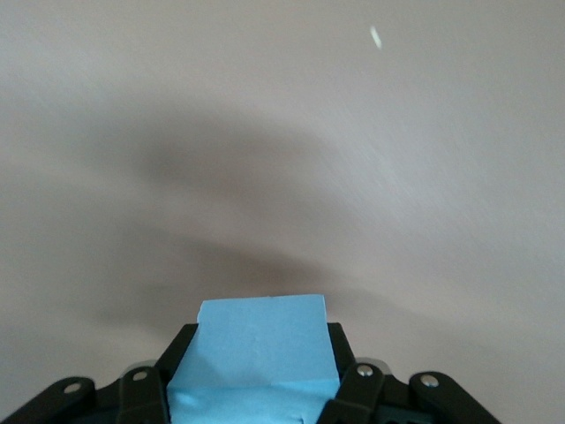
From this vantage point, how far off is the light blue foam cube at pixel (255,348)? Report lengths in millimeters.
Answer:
Close to 128 millimeters.
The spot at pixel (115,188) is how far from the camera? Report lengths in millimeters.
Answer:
The spot at pixel (115,188) sits about 196 millimeters away.
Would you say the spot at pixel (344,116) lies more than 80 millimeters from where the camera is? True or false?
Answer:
True
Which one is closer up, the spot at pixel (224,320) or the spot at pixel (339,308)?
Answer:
Pretty sure it's the spot at pixel (224,320).
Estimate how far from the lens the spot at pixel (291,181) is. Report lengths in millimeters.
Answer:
That's 195 millimeters.
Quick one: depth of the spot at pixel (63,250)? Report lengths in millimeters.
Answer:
Around 202 millimeters.
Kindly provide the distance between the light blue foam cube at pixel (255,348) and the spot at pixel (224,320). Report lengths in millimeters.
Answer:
About 24 millimeters.
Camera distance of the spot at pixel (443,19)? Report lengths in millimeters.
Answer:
The depth is 180 millimeters.
